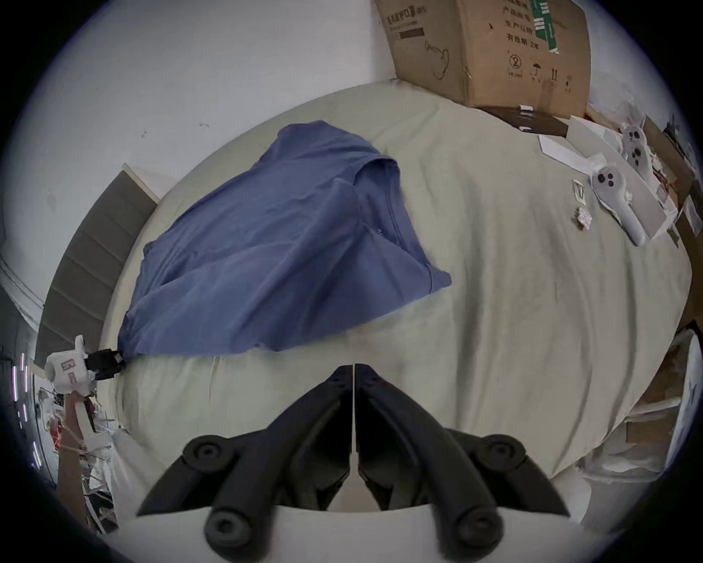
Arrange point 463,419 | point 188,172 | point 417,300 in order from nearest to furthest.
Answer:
1. point 463,419
2. point 417,300
3. point 188,172

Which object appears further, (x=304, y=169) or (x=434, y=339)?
(x=304, y=169)

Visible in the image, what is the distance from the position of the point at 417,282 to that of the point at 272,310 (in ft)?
0.422

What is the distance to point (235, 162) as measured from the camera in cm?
47.8

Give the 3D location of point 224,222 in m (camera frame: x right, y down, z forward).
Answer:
(-0.213, -0.099, 0.299)

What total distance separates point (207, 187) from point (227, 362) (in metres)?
0.539

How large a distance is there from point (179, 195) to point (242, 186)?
1.845ft

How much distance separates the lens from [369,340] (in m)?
0.151

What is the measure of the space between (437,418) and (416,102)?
1.967 feet

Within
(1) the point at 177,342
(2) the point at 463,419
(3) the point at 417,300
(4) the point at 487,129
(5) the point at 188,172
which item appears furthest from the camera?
(5) the point at 188,172

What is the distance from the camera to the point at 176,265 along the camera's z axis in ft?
0.936

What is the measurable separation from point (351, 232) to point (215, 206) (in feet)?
1.068

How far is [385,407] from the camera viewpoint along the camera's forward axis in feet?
0.226

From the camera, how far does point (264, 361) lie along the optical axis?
0.166 meters

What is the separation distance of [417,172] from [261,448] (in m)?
0.280

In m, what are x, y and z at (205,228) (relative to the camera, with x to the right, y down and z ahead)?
(-0.265, -0.096, 0.309)

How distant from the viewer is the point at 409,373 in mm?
132

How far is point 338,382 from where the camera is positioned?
0.293 ft

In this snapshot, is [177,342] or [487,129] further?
[487,129]

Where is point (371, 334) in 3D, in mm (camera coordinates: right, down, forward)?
(15, 40, 153)

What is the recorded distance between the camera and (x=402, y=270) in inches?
6.56

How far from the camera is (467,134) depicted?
0.250 m

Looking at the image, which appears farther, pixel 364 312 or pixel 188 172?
pixel 188 172
